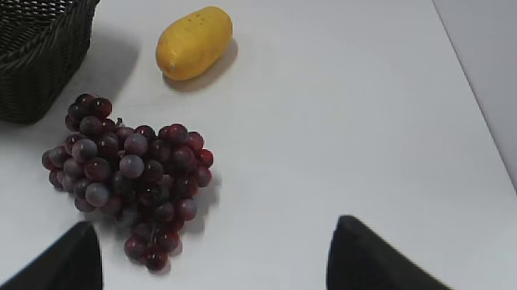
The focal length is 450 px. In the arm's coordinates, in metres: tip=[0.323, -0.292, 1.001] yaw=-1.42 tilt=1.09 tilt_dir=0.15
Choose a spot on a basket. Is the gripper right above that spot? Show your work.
Basket: pixel (26, 85)
Where the gripper would land: below the picture
Gap right in the picture: about -0.166 m
Gap up in the picture: about 0.254 m
Picture right, in the arm's axes = (cos(yaw), sin(yaw)) = (cos(-1.42), sin(-1.42)) = (0.150, -0.989)
Picture up, in the arm's axes = (-sin(yaw), cos(yaw)) = (0.989, 0.150)
Move = gap right * picture right + gap up * picture up = -0.166 * (0.150, -0.989) + 0.254 * (0.989, 0.150) = (0.226, 0.202) m
Target = tip + move = (0.323, -0.292) + (0.226, 0.202) = (0.549, -0.090) m
Length of the move = sqrt(0.226^2 + 0.202^2) = 0.303 m
Lined up (within 0.02 m)? 0.303 >= 0.02, so no
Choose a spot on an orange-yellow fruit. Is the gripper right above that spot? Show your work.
Orange-yellow fruit: pixel (193, 44)
Where the gripper would land: below the picture
Gap right in the picture: about -0.019 m
Gap up in the picture: about 0.341 m
Picture right, in the arm's axes = (cos(yaw), sin(yaw)) = (cos(-1.42), sin(-1.42)) = (0.150, -0.989)
Picture up, in the arm's axes = (-sin(yaw), cos(yaw)) = (0.989, 0.150)
Move = gap right * picture right + gap up * picture up = -0.019 * (0.150, -0.989) + 0.341 * (0.989, 0.150) = (0.334, 0.070) m
Target = tip + move = (0.323, -0.292) + (0.334, 0.070) = (0.657, -0.222) m
Length of the move = sqrt(0.334^2 + 0.070^2) = 0.341 m
Lined up (within 0.02 m)? 0.341 >= 0.02, so no
